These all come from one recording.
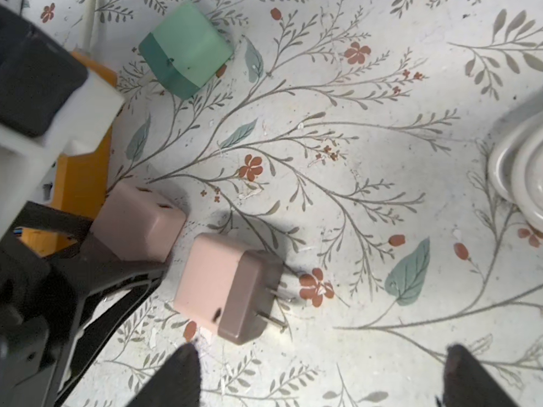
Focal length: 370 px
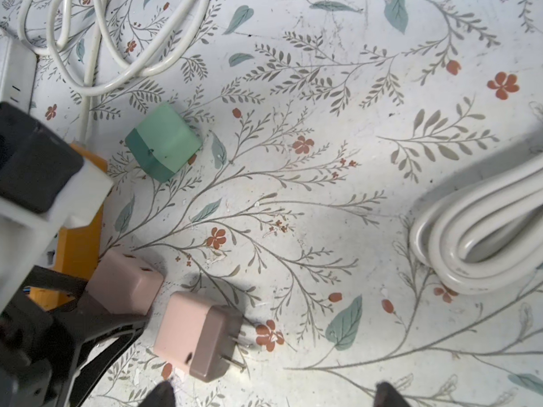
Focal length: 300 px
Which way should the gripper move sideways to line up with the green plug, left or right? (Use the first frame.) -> left
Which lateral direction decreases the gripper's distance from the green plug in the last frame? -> left
